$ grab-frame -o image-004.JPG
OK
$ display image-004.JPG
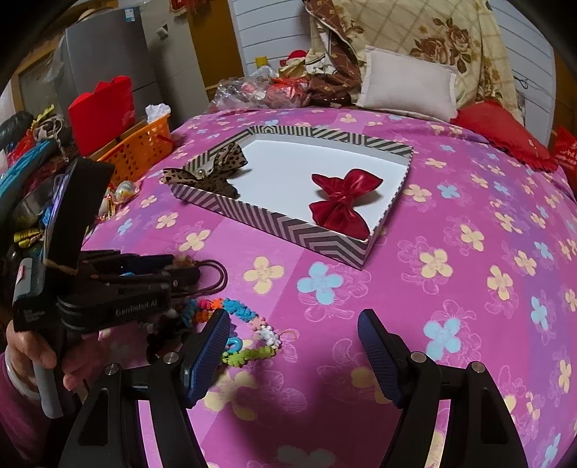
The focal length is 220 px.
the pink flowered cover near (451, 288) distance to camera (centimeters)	16.3
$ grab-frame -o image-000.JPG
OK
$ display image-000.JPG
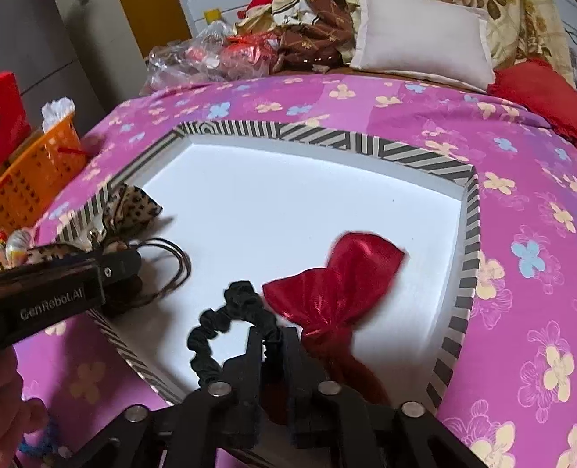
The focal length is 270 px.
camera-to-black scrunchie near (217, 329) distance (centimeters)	14.9
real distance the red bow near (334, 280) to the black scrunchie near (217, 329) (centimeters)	7.5
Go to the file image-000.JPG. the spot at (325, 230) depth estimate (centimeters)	19.5
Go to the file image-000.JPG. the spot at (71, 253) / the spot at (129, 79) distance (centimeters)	148.0
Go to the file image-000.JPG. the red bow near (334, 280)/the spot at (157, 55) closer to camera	red bow near (334, 280)
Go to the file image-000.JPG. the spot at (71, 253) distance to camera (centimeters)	18.3
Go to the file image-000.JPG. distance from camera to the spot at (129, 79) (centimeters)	113.9
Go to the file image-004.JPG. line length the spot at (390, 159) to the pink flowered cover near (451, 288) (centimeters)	23.3
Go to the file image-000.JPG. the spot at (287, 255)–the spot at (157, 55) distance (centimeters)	78.1
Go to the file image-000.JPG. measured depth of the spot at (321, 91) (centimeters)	41.4
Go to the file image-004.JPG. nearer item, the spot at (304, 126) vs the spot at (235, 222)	spot at (235, 222)
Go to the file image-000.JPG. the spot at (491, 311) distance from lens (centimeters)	13.2
